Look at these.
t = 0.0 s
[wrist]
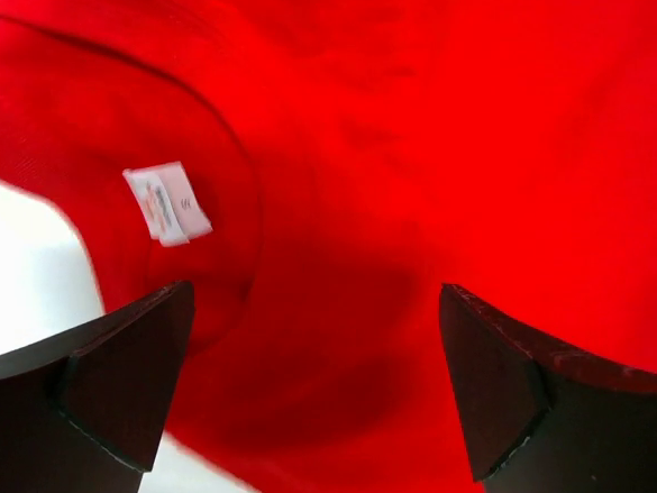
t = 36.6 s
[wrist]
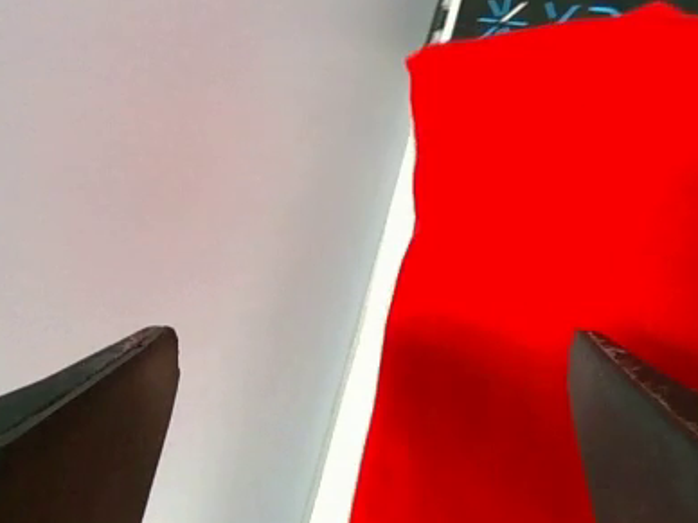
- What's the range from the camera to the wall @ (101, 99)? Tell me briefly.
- Around 8.6 inches.
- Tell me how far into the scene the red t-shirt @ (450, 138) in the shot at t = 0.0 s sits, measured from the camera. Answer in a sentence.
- It's roughly 6.7 inches from the lens.
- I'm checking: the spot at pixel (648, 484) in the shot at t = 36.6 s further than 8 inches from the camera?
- no
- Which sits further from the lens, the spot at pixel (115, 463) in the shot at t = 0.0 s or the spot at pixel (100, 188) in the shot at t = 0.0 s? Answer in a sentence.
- The spot at pixel (100, 188) in the shot at t = 0.0 s is further away.
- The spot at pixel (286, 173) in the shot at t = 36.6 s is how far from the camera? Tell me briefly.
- Maybe 10.8 inches.
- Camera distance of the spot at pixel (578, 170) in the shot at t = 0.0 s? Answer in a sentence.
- It's 7.2 inches away.
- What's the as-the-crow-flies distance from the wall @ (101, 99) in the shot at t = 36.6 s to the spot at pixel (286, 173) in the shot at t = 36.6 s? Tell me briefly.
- About 3.0 inches.
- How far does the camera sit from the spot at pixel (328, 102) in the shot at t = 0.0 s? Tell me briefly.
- Estimated at 6.3 inches.
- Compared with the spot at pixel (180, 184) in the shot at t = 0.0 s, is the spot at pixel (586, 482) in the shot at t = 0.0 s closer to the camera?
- yes
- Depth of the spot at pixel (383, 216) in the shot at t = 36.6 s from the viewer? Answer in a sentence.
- It's roughly 11.2 inches from the lens.
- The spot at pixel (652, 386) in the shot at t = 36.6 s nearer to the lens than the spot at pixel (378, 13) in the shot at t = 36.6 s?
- yes
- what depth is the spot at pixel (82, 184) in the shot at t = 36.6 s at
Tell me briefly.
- Somewhere near 8.8 inches.
